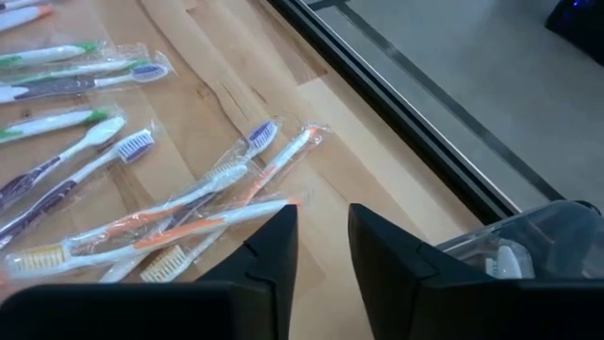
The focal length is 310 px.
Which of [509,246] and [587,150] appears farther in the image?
[587,150]

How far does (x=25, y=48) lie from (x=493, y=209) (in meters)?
0.453

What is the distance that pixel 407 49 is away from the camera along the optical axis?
1.749 meters

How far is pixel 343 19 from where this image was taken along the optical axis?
71.20 inches

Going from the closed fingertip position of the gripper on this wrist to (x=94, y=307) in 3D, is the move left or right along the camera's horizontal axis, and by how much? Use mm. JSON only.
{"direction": "left", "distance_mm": 35}

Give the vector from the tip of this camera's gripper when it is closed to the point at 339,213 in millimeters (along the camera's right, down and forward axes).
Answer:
(21, 18, 142)

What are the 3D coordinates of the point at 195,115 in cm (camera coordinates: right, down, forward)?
(-9.6, -4.9, 28.2)

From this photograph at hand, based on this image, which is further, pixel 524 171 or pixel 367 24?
pixel 367 24

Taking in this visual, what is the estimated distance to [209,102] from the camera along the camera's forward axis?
29.1cm

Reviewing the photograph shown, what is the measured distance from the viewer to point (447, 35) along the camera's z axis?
1868 millimetres

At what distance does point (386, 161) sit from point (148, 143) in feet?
0.678

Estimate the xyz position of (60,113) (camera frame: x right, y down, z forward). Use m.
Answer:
(-0.205, -0.047, 0.260)

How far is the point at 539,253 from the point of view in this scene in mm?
220

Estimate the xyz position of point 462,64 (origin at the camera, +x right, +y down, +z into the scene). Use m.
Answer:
(0.928, -0.595, 1.745)

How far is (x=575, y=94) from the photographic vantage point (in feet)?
5.693

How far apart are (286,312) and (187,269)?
154 millimetres

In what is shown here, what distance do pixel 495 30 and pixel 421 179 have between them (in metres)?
2.227

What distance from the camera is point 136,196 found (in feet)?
0.774

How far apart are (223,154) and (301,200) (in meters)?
0.079

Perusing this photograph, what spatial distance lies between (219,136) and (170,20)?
171mm

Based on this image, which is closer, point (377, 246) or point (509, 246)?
point (377, 246)

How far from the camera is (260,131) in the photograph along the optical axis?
0.860 feet

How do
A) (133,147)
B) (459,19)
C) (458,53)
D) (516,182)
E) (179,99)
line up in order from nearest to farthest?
(133,147) < (179,99) < (516,182) < (458,53) < (459,19)

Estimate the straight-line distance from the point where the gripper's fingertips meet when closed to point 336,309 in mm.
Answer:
132

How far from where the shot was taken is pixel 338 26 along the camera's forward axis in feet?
5.791

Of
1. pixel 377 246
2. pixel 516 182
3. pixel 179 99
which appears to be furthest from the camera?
pixel 516 182

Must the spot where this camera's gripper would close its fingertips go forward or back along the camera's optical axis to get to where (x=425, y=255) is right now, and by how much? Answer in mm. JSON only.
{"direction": "back", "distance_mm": 41}
